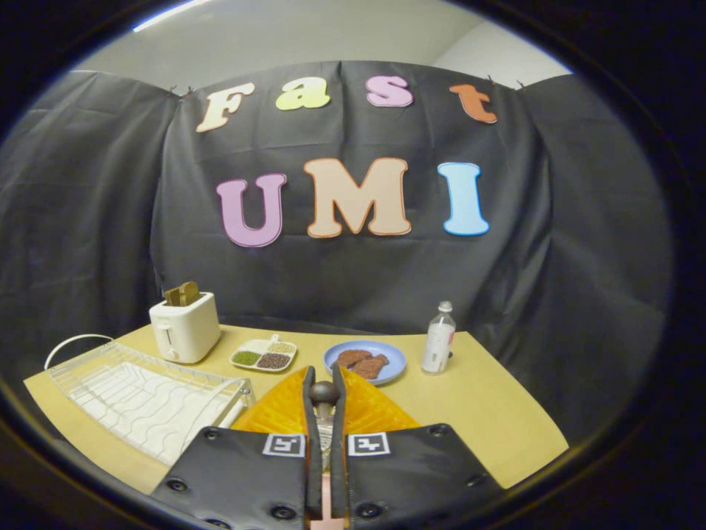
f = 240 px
> Can you tell how far the surface at (411, 208) is from the camera? (in inches) Format: JSON
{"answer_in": 31.4}
> What's the distance to the surface at (187, 263) from the camera position? (in inches) Format: JSON
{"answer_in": 34.0}
> checking depth order, the surface at (371, 140) or the surface at (407, 394) nearer the camera? Format: JSON
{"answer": "surface at (407, 394)"}
> Judging from the image, how far is the surface at (202, 346) from the surface at (187, 263)? (in inches) Format: JSON
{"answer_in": 21.1}
